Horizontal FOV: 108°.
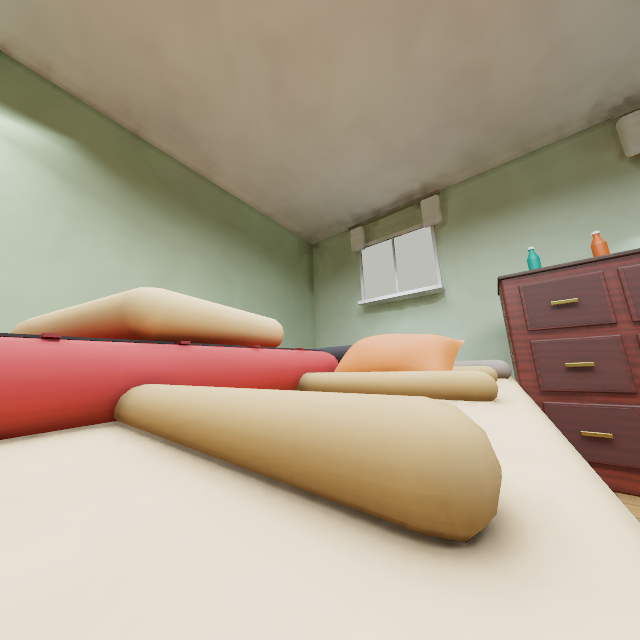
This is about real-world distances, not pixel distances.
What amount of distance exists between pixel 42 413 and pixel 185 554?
1.282 feet

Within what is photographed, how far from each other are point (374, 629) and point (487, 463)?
0.080m

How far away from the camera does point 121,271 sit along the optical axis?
1.806m

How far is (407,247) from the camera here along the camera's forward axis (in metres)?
2.890

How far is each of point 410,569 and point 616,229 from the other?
313.6 centimetres

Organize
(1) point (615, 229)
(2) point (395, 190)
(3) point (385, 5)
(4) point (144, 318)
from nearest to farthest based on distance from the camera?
(4) point (144, 318) → (3) point (385, 5) → (1) point (615, 229) → (2) point (395, 190)

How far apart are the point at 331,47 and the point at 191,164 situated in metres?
1.604

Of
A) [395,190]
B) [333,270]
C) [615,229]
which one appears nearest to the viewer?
[615,229]

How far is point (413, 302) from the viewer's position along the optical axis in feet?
9.274

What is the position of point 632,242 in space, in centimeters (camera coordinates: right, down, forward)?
(249.1, -61.8, 186.3)

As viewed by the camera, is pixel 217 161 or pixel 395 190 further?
pixel 395 190

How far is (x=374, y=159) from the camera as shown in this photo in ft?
7.729

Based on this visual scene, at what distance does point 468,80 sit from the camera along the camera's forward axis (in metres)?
1.719

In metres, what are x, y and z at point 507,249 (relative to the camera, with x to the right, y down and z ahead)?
(1.879, -0.706, 2.342)

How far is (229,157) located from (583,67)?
2834mm

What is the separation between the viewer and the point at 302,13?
1363mm

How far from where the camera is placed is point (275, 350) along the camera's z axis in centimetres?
73.9

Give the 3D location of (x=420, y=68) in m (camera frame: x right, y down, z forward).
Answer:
(0.704, -1.763, 1.638)

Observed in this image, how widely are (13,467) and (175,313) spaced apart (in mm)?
349

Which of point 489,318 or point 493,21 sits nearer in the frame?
point 493,21

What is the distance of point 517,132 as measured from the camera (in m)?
2.127

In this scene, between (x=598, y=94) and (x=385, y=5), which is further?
(x=598, y=94)

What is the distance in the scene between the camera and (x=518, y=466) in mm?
181
